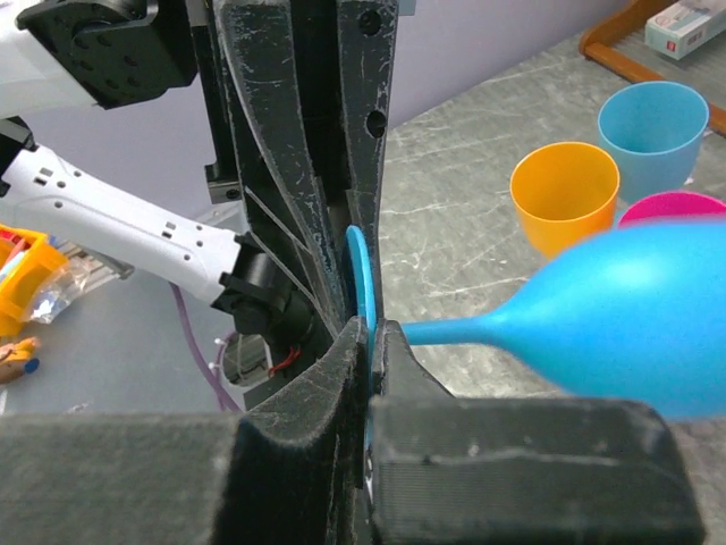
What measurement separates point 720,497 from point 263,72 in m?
0.446

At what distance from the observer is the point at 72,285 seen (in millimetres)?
819

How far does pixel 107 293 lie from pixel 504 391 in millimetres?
631

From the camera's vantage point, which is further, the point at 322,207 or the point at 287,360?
the point at 287,360

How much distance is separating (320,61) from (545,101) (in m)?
0.586

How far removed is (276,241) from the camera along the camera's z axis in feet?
0.695

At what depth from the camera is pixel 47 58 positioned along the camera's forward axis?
10.58 inches

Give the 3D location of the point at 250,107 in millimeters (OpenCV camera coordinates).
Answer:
(-36, -54, 162)

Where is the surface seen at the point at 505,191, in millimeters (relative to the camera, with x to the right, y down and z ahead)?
(180, -102, 609)

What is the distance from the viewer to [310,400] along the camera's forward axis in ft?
0.291

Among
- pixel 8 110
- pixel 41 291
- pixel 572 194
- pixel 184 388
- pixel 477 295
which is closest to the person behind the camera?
pixel 8 110

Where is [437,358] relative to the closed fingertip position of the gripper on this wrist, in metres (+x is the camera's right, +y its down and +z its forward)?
(0.076, 0.074, 0.375)

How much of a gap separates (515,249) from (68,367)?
64.7 cm

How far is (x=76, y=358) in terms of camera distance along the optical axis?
2.429 feet

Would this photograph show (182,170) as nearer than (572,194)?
No

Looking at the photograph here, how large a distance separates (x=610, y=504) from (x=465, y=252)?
0.565 meters

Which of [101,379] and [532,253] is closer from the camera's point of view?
[532,253]

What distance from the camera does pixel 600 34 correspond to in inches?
25.73

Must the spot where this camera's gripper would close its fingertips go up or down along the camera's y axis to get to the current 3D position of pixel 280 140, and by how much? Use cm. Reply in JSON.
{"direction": "up", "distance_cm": 6.2}

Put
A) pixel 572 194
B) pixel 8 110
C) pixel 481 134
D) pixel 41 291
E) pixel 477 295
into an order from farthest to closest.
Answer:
1. pixel 41 291
2. pixel 481 134
3. pixel 477 295
4. pixel 572 194
5. pixel 8 110

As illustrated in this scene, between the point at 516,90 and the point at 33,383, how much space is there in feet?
2.711

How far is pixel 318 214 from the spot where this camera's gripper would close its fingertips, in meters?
0.050

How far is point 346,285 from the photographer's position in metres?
0.185

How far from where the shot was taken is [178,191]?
0.768 m

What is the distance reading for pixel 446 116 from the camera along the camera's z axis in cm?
72.8

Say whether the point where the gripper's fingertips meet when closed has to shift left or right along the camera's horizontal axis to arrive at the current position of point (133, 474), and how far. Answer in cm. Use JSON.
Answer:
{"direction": "left", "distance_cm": 1.9}

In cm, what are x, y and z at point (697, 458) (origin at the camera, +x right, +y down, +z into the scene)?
(27.6, 15.3, 38.5)
